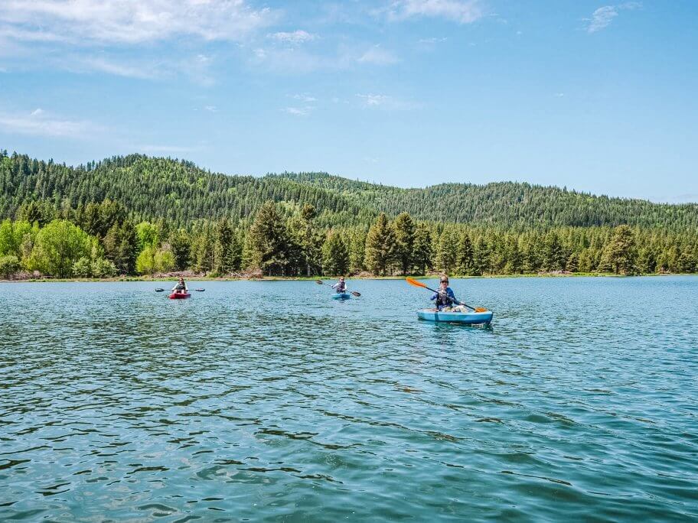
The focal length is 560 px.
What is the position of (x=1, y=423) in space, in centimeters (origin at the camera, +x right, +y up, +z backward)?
(-1019, -475, -1660)

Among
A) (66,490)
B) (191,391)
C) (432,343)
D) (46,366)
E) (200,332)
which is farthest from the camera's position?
(200,332)

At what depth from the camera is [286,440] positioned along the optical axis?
14.8 metres

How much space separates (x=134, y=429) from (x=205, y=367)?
9.51 meters

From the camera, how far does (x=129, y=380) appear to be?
22.8 m

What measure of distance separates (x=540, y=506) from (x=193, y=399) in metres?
12.6

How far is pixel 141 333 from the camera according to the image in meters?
38.0

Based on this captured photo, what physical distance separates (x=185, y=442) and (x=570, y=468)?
9.53 metres

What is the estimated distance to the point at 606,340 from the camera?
3289 centimetres

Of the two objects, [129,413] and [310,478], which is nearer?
[310,478]

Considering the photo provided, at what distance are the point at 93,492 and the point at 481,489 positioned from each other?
313 inches

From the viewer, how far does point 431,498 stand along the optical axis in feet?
36.4

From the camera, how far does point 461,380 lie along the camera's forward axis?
22.1m

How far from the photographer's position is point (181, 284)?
7564cm

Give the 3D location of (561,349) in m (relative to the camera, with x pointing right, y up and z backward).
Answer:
(11.29, -4.71, -29.44)

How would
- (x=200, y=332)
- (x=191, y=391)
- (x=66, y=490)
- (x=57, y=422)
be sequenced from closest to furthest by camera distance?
(x=66, y=490)
(x=57, y=422)
(x=191, y=391)
(x=200, y=332)

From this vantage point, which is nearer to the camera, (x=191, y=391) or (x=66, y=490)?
(x=66, y=490)

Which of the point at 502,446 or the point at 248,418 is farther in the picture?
the point at 248,418

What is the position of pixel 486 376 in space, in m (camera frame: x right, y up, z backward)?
(5.62, -4.72, -22.74)

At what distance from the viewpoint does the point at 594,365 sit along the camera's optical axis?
25.0 metres

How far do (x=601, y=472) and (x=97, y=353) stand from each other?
1009 inches

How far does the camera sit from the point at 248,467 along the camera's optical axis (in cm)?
1288

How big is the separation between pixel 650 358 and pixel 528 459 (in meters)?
16.8
